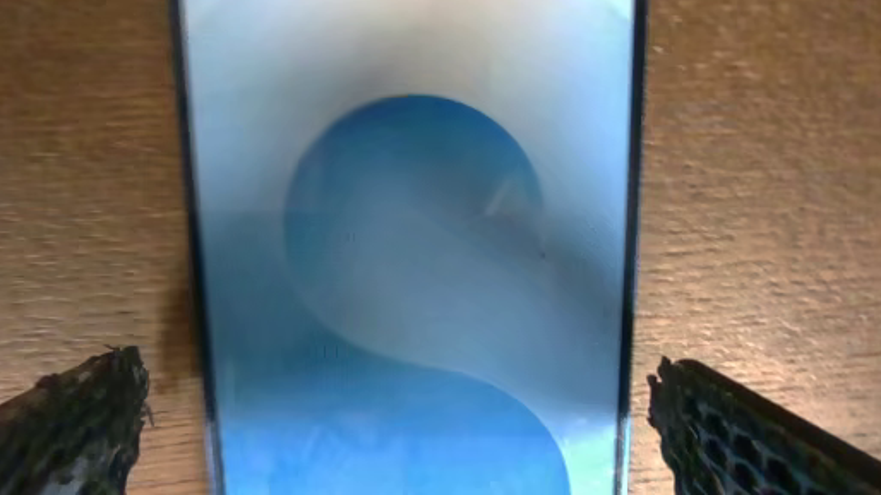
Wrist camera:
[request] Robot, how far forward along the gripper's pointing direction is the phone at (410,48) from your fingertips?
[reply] 2.1 cm.
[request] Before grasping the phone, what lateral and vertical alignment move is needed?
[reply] Right: 0.1 cm, up: 5.2 cm.
